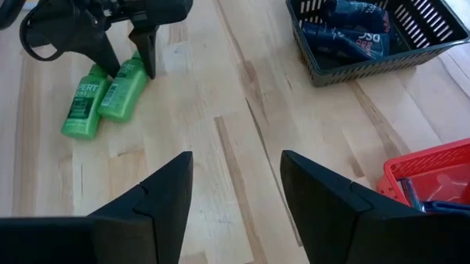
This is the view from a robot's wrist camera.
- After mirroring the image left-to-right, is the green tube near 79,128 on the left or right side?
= right
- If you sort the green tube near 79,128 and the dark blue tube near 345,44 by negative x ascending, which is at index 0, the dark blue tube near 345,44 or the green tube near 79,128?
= the dark blue tube
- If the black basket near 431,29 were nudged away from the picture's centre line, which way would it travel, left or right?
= right
